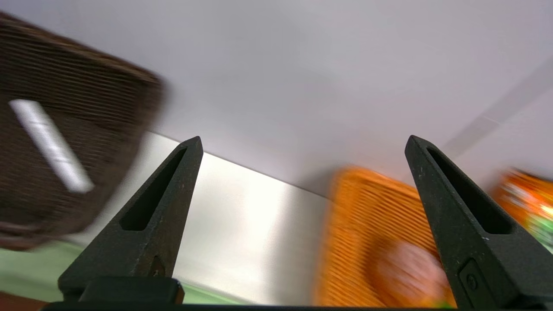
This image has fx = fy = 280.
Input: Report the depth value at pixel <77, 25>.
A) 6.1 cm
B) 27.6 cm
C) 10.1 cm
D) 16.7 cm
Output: B)
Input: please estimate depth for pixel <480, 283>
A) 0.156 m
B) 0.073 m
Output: B)
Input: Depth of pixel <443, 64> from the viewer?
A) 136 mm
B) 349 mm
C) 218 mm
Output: C)
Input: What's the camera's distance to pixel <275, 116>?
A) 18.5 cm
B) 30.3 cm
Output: B)
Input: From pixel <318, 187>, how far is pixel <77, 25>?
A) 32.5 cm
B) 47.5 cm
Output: A)
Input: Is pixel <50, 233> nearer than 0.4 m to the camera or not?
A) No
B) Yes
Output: B)
